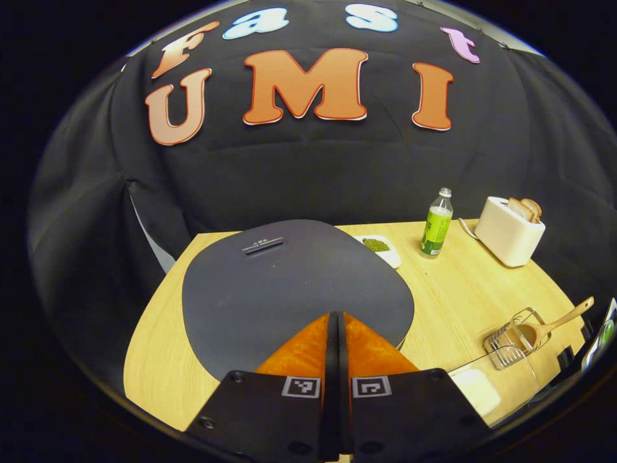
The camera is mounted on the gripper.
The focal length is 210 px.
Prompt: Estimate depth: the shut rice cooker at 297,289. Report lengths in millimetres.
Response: ~186 mm

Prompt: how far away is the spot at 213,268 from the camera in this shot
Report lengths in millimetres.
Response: ~216 mm

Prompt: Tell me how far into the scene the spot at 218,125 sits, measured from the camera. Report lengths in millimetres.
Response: ~536 mm

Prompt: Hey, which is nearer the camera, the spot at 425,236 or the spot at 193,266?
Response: the spot at 193,266

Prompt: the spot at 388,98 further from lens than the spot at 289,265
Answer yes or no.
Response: yes

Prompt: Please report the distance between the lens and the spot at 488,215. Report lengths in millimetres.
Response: ~451 mm

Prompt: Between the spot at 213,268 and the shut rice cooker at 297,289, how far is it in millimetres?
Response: ~106 mm

